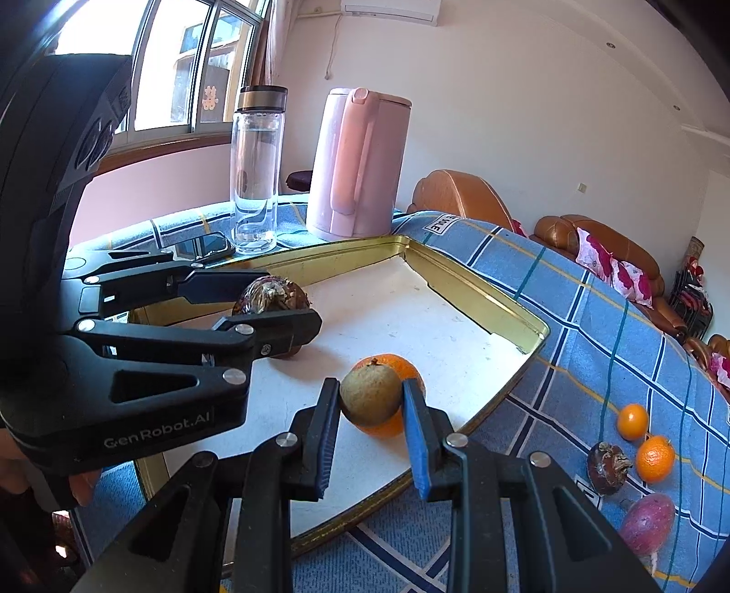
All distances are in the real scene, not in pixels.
[request] What's the straight distance from pixel (x=437, y=148) over to pixel (x=180, y=387)?
[reply] 2502 millimeters
[request] i need the depth for pixel (x=273, y=299)
[reply] 130 millimeters
[request] Which has the larger depth value, pixel (x=169, y=130) or pixel (x=180, y=387)?
[reply] pixel (x=169, y=130)
[request] Estimate depth: pixel (x=469, y=447).
[reply] 73 millimeters
[request] Estimate, in the real 3D scene, the distance from pixel (x=273, y=299) to pixel (x=522, y=174).
[reply] 2672 millimeters
[request] How far is pixel (x=437, y=148) from me, looking through this camera?
[reply] 2025 millimeters
